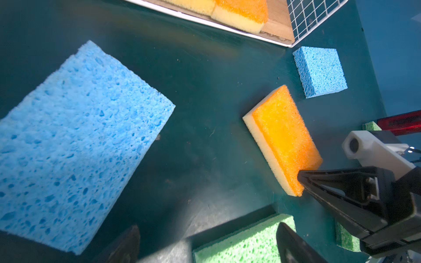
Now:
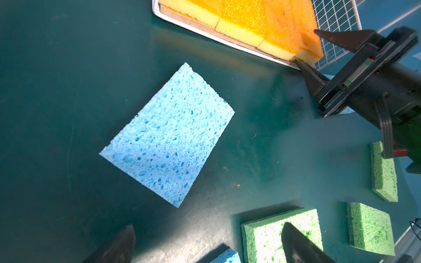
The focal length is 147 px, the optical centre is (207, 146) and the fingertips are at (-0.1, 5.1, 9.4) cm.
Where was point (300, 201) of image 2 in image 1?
[275, 205]
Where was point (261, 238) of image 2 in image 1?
out of view
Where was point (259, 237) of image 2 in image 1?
out of view
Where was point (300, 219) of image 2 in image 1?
[270, 233]
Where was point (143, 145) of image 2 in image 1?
[10, 173]
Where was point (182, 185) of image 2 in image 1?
[86, 221]
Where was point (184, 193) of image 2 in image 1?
[90, 232]
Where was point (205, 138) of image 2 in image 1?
[125, 148]
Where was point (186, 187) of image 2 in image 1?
[92, 224]
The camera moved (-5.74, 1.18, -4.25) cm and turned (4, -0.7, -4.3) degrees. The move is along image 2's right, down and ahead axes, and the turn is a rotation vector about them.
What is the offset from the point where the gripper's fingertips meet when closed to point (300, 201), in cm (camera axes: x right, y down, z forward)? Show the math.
In image 1: (275, 205)
Lens distortion: small
Corrected for the turn = (275, 205) rotated by (-4, 0.7, 4.3) degrees = (274, 223)
Parallax in x = 274 - 300 = -26 px
Pixels from centre = 274 - 207 = 67 px
Depth = (focal length * move right - pixels from centre * move ahead) / parallax = (147 * (-5.74) - 67 * (-4.25)) / (-26) = (-843.78 - (-284.75)) / (-26) = -559.03 / (-26) = 21.5 cm
Right of the camera: about 13.5 cm
Down from the camera: about 7.4 cm
From the fingertips = (right, down, depth) - fingertips = (13.5, 7.4, 21.5) - (-0.1, 5.1, 9.4) = (13.6, 2.3, 12.1) cm
Between the fingers? no
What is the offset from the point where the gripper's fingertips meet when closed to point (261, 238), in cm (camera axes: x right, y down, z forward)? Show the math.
In image 1: out of view, so can't triangulate
Depth by eye: about 15.5 cm
Right of the camera: about 5.7 cm
Down from the camera: about 9.0 cm
From the fingertips = (right, down, depth) - fingertips = (5.7, 9.0, 15.5) - (-0.1, 5.1, 9.4) = (5.8, 3.9, 6.1) cm
Between the fingers? no
